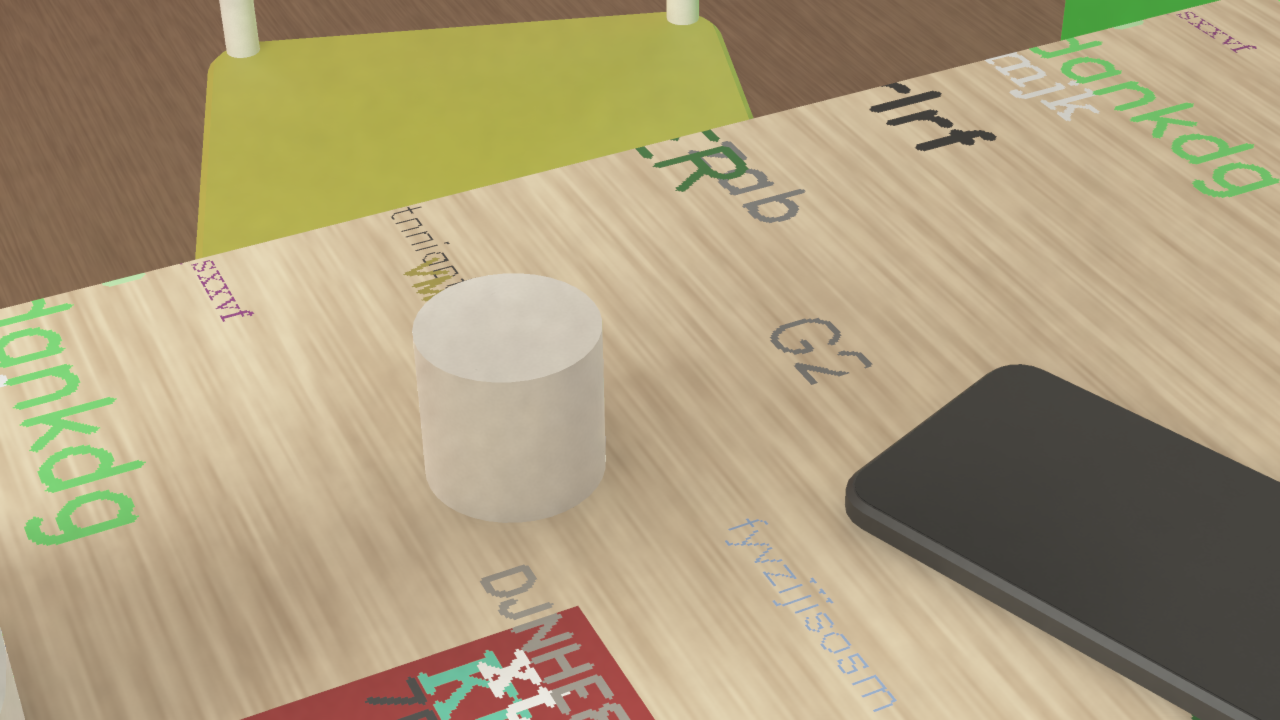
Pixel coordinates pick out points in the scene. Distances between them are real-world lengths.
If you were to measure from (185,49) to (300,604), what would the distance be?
93.35 inches

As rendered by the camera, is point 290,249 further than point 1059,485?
Yes

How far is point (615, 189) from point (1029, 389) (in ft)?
0.506

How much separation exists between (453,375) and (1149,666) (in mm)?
166

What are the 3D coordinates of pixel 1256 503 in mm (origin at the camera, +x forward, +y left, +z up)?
(469, -144, -33)

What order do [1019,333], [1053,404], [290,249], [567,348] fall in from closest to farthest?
[567,348] < [1053,404] < [1019,333] < [290,249]

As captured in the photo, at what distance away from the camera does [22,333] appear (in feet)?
1.785

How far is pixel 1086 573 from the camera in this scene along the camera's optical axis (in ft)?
1.476

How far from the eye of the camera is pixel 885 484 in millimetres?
476

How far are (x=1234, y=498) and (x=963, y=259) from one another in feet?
0.411

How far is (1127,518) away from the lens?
465 millimetres

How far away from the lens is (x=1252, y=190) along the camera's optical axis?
1.960 ft

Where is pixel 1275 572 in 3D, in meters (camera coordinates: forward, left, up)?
(0.449, -0.142, -0.048)

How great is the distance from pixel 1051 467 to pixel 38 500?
0.802ft

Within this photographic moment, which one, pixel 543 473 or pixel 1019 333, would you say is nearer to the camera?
pixel 543 473

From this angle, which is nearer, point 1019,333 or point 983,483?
point 983,483

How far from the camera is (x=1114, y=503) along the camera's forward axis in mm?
469

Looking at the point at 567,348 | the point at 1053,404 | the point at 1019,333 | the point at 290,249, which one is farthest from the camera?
the point at 290,249

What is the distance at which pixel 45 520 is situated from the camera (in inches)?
18.94

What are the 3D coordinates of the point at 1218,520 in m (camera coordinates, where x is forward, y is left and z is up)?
(0.464, -0.134, -0.037)

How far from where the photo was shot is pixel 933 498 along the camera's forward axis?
1.547 ft

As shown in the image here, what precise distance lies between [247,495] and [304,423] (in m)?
0.030

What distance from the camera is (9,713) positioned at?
1.291 feet
